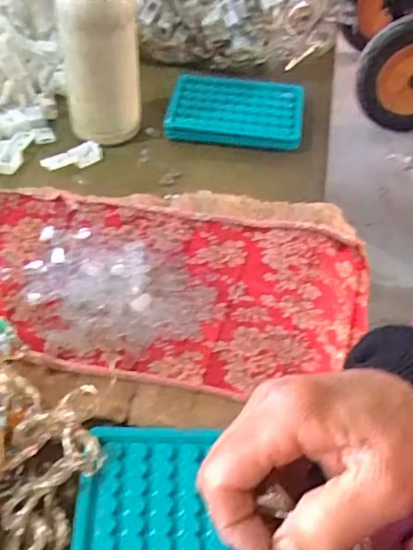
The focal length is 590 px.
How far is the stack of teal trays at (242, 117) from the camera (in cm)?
60.5
